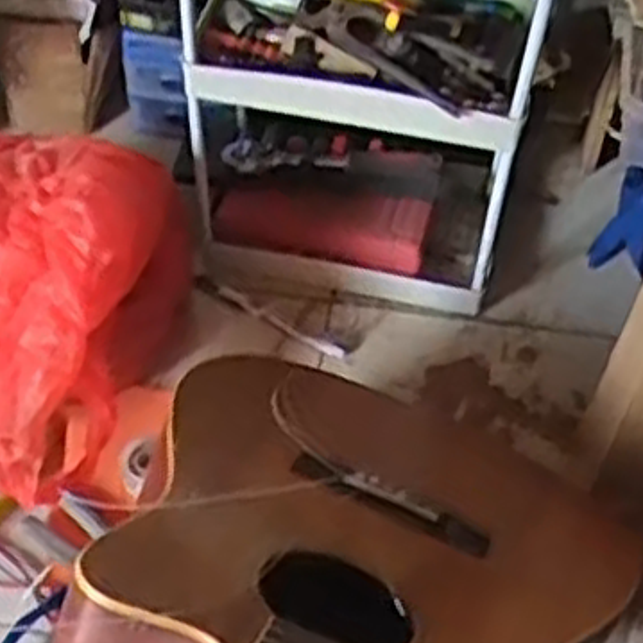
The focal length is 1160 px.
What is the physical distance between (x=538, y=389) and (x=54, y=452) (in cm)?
48.8

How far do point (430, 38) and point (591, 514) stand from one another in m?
0.427

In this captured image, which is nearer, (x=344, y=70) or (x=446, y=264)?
(x=344, y=70)

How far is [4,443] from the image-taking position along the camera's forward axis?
3.172 feet

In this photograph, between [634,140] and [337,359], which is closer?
[634,140]

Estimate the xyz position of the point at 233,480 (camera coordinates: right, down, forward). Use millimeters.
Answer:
(-63, 114, 841)

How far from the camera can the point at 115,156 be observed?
1.032 meters

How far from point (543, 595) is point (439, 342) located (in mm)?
423

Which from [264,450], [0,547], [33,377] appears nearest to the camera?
[264,450]

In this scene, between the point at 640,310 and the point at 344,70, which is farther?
the point at 344,70

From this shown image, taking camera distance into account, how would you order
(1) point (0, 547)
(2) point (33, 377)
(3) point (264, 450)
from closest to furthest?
(3) point (264, 450) < (2) point (33, 377) < (1) point (0, 547)

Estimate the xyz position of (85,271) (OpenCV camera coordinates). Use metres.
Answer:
(-0.201, -0.043, 0.975)

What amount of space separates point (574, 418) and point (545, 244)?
0.248m

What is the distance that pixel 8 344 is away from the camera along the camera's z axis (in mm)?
998

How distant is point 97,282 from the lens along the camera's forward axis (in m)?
0.984

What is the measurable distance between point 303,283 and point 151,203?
9.16 inches

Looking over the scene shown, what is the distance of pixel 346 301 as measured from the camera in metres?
1.226

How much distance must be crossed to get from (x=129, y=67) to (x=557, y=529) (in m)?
0.698

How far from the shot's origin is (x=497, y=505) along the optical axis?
88.7cm

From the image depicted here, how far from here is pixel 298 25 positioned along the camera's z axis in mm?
1055

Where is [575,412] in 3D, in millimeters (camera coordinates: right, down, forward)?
(251, 90, 1165)

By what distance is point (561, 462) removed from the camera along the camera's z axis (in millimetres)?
1117

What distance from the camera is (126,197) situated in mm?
1013
